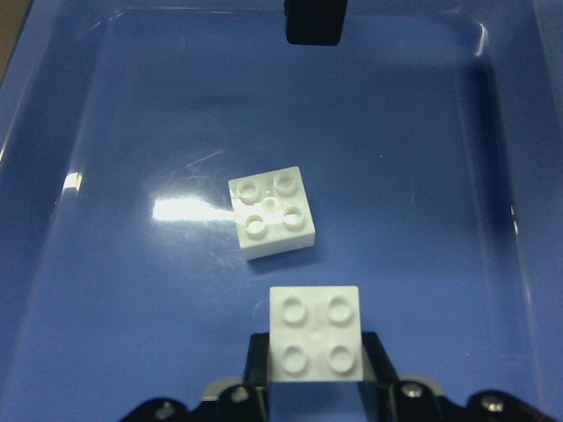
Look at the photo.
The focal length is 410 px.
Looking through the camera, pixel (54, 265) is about 18.7 cm away.
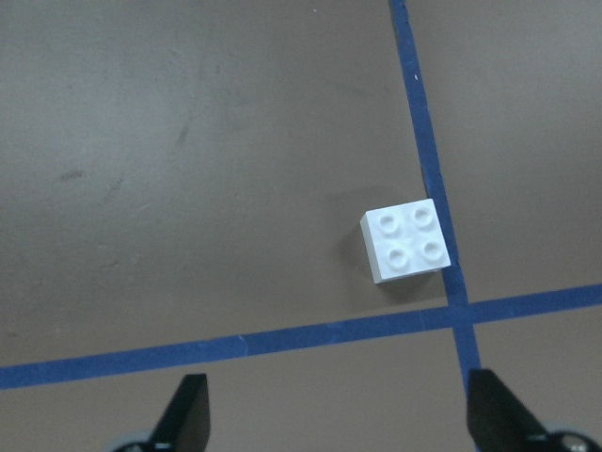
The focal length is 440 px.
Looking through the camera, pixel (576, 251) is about 21.6 cm away.
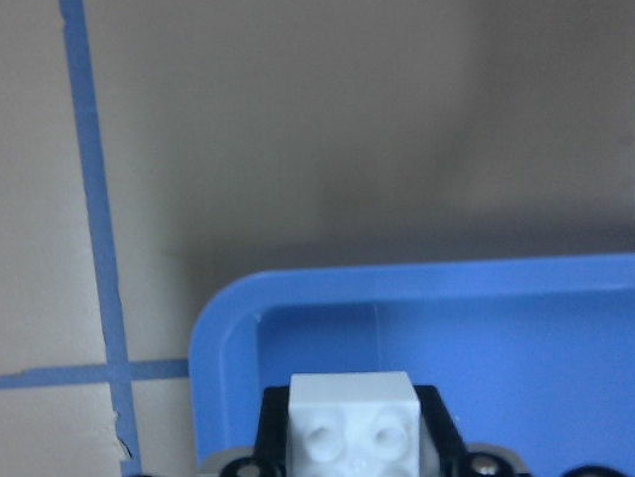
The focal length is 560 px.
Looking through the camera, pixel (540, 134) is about 24.0 cm away.
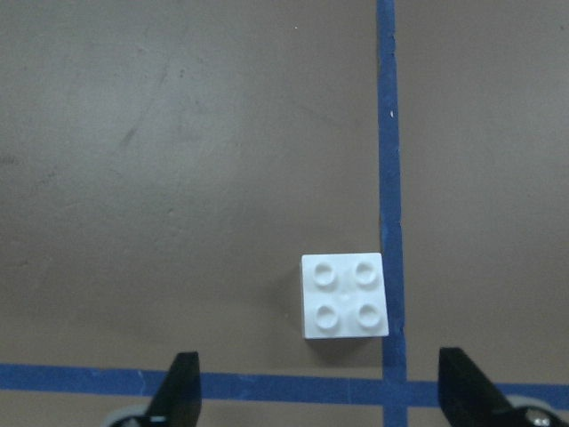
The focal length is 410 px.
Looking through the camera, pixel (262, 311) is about 17.6 cm away.
